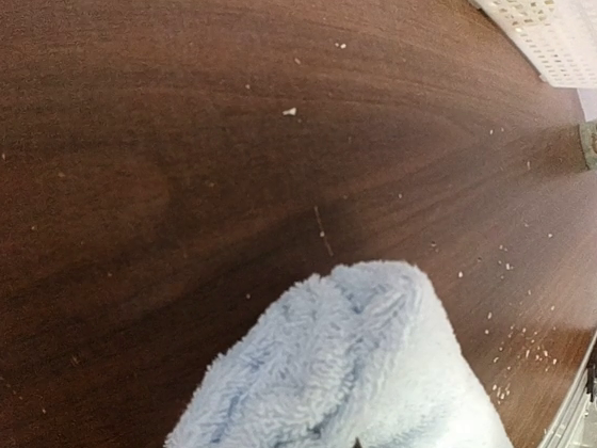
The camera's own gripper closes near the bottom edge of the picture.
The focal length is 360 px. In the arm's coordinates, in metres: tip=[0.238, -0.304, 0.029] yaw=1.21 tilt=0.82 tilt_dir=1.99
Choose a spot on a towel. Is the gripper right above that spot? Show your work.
Towel: at (354, 356)
Where the gripper would land: (289, 423)
Offset right in the picture ≈ -0.008 m (measured parallel to the ground, though from here the point appears right of the landing spot)
Offset up in the picture ≈ 0.030 m
Picture right, in the arm's axes = (cos(yaw), sin(yaw)) = (cos(1.21), sin(1.21)) = (0.353, 0.936)
Picture up, in the arm's axes = (-sin(yaw), cos(yaw)) = (-0.936, 0.353)
Move = offset right × picture right + offset up × picture up = -0.008 × (0.353, 0.936) + 0.030 × (-0.936, 0.353) = (-0.031, 0.003) m
Goal = tip + move = (0.238, -0.304) + (-0.031, 0.003) = (0.207, -0.301) m
Length of the move = √((-0.031)² + 0.003²) = 0.031 m
Lined up (within 0.02 m)? 0.031 ≥ 0.02, so no
